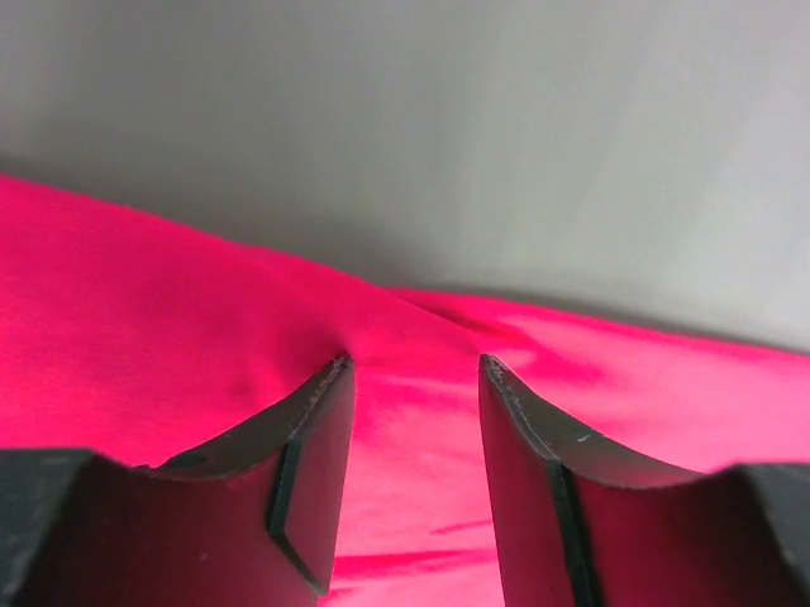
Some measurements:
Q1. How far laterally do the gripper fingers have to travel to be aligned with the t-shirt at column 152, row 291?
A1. Something like 6.6 cm left.

